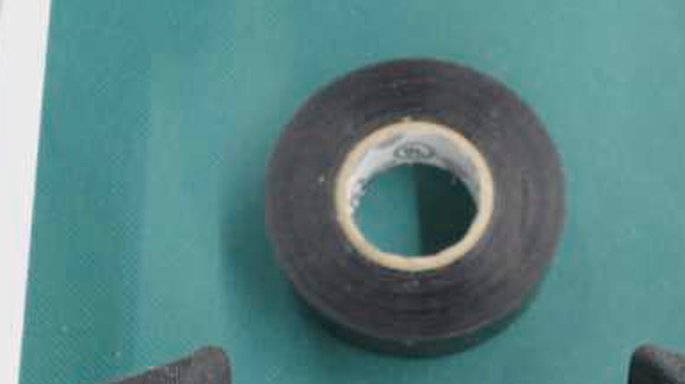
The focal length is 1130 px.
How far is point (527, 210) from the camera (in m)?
0.260
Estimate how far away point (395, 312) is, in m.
0.255
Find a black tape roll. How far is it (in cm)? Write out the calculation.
Location: (404, 111)
Endpoints: (267, 208), (563, 208)
Span in the image = 563 - 267 = 296 px
Physical span ≈ 6.8 cm
Depth = focal length * physical span / span in the image = 1130 * 6.8 / 296 = 26.0 cm
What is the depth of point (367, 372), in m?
0.270
